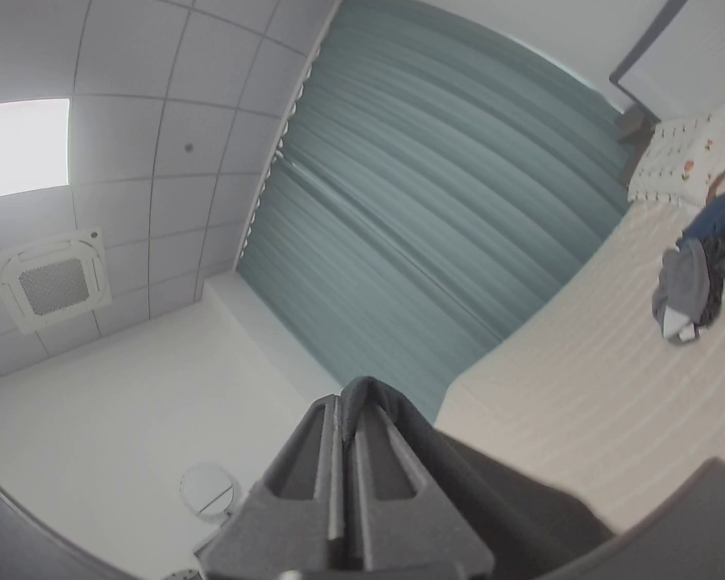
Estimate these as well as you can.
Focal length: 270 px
depth at point <165, 384> ... 2.27m.
depth at point <427, 39> ... 1.38m.
depth at point <135, 164> ... 1.33m.
depth at point <252, 198> ... 2.60m.
depth at point <169, 254> ... 2.20m.
depth at point <363, 19> ... 1.48m.
point <511, 149> depth from viewpoint ... 1.45m.
Euclidean distance point <252, 198> to point <165, 384> ... 2.18m.
